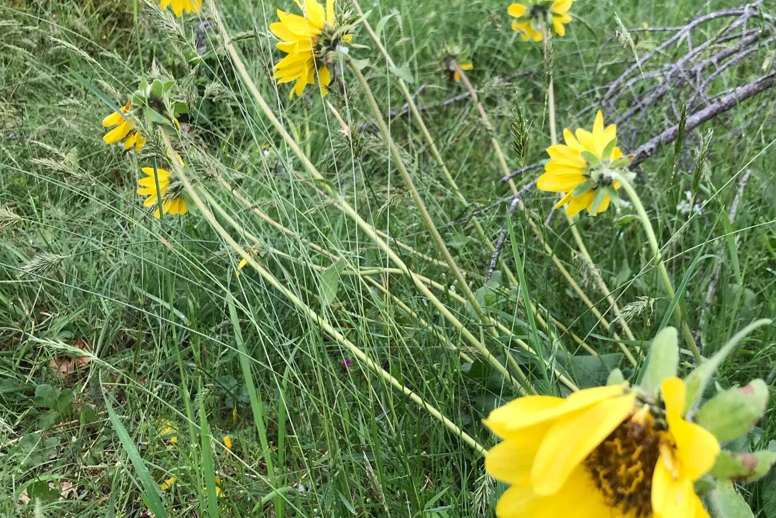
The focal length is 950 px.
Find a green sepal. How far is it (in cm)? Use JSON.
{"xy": [734, 410], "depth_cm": 28.0}
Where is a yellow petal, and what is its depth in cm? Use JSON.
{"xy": [575, 441], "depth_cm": 27.7}
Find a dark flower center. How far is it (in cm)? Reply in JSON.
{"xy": [627, 465], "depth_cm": 29.8}
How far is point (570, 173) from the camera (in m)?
0.54
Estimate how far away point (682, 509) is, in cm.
26.7
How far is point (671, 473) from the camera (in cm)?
27.8
